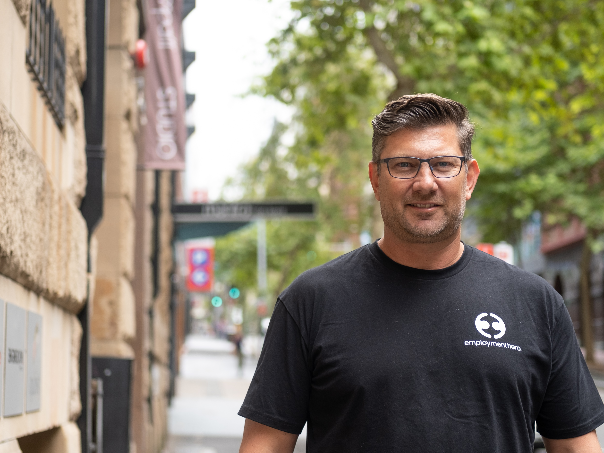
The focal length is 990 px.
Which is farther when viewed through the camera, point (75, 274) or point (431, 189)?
point (75, 274)

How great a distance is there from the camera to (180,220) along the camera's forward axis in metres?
19.3

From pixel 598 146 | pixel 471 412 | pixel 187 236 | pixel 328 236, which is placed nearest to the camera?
pixel 471 412

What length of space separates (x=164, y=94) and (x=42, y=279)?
7.41 metres

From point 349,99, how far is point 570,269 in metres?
32.4

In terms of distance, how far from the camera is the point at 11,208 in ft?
10.8

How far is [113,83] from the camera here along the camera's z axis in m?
8.14

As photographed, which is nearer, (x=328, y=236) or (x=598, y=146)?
(x=598, y=146)

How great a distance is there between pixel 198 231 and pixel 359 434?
18.2m

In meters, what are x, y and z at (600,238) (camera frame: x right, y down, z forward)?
(11.25, 0.46, 37.51)

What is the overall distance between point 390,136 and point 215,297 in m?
68.3

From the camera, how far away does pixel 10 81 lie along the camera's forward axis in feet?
11.6

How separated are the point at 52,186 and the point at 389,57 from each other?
11741mm

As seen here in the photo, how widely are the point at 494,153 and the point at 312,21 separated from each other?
404 centimetres

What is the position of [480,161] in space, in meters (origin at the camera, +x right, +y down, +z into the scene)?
(5.48, -1.99, 30.53)

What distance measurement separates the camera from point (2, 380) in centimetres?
341

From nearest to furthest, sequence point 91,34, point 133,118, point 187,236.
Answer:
1. point 91,34
2. point 133,118
3. point 187,236

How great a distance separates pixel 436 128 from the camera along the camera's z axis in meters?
2.73

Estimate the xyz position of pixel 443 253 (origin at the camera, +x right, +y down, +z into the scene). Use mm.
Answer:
(390, 76, 2736)

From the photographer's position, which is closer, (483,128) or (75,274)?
(75,274)

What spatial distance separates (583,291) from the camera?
38.0 meters

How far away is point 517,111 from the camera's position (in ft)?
85.2

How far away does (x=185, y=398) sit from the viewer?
81.6 feet
